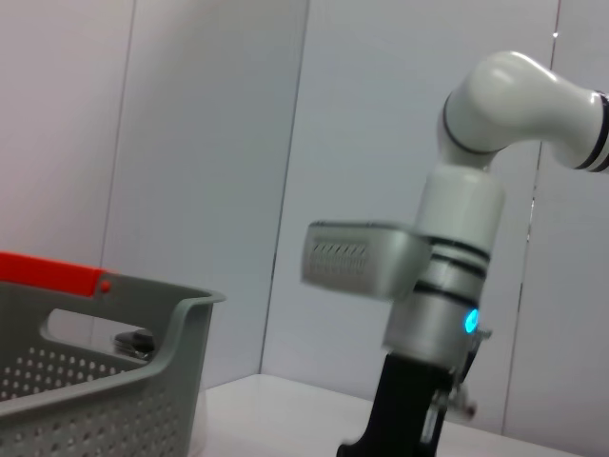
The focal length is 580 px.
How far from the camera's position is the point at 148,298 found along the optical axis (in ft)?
1.423

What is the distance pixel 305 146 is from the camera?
967 mm

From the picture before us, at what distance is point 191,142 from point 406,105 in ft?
1.192

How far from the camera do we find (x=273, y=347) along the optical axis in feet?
3.176

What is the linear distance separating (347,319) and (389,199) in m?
0.203

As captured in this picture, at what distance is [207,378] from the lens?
0.836 m

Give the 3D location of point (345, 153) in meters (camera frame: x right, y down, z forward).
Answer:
(0.077, -0.129, 0.943)

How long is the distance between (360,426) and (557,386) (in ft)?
0.950

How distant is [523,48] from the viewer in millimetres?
863

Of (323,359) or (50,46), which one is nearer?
(50,46)

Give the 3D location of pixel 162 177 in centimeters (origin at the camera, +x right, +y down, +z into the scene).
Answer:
(-16.4, -6.7, 69.8)

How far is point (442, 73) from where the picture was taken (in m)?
0.899

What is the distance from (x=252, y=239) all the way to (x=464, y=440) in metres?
0.416

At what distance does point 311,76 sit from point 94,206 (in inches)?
19.29

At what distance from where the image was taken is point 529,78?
423 millimetres

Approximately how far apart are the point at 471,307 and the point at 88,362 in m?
0.294

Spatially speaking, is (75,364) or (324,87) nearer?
(75,364)

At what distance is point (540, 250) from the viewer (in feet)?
2.760

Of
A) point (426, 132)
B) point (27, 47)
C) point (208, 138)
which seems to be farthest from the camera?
point (426, 132)

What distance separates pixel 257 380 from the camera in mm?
932

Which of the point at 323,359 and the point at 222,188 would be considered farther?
the point at 323,359

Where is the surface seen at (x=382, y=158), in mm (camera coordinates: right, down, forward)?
(133, -118, 923)

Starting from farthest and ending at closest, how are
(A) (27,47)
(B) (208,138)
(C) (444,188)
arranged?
(B) (208,138) → (A) (27,47) → (C) (444,188)
